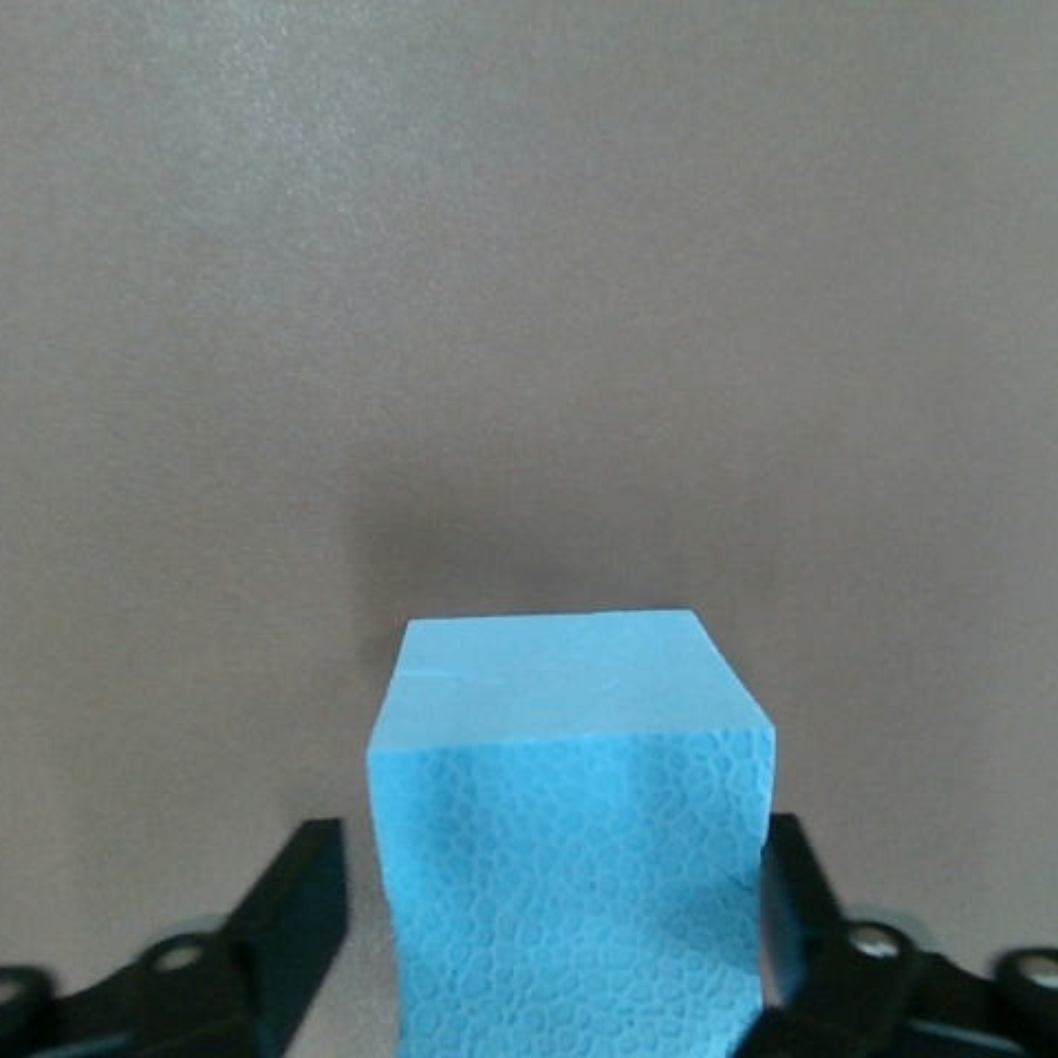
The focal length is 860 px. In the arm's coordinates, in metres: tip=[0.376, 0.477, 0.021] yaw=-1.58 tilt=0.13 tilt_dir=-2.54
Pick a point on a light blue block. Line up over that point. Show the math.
Light blue block: at (569, 765)
Where the gripper would land: (550, 843)
Error right in the picture ≈ 0.003 m
Error up in the picture ≈ 0.034 m
Picture right, in the arm's axes = (cos(yaw), sin(yaw)) = (cos(-1.58), sin(-1.58)) = (-0.009, -1.000)
Picture up, in the arm's axes = (-sin(yaw), cos(yaw)) = (1.000, -0.009)
Move = error right · picture right + error up · picture up = 0.003 · (-0.009, -1.000) + 0.034 · (1.000, -0.009) = (0.034, -0.003) m
New position = tip + move = (0.376, 0.477) + (0.034, -0.003) = (0.410, 0.474) m
Distance to move = √(0.034² + (-0.003)²) = 0.034 m
Lined up before the move (within 0.02 m)? 0.034 ≥ 0.02, so no
